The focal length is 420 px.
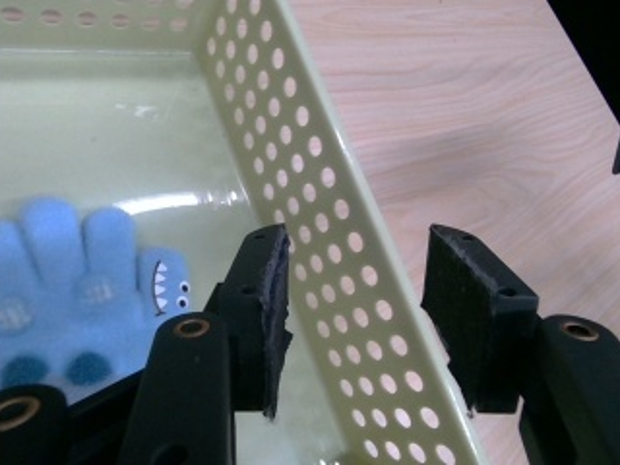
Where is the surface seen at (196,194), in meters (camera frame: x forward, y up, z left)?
(0.225, 0.020, 0.060)

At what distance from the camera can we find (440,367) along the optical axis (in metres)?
0.157

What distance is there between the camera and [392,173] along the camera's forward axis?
30.0 centimetres

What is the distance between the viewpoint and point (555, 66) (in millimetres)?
489

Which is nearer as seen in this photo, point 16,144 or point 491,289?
point 491,289

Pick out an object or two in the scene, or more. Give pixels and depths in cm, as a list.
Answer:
- basket wall (328, 194): 18.4 cm

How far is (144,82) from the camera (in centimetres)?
23.1

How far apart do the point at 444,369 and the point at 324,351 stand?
0.070 m

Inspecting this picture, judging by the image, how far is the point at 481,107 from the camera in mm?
384

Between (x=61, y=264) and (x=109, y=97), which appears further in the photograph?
(x=109, y=97)

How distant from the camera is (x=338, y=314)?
196 millimetres

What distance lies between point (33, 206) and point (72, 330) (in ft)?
0.181

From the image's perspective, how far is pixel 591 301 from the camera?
1.195 feet

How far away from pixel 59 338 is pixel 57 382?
0.016m

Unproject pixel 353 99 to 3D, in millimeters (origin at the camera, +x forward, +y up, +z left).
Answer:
(307, 97, -32)

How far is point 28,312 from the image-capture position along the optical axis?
0.155 meters

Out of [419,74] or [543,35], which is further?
[543,35]

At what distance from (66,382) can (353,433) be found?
0.130 metres
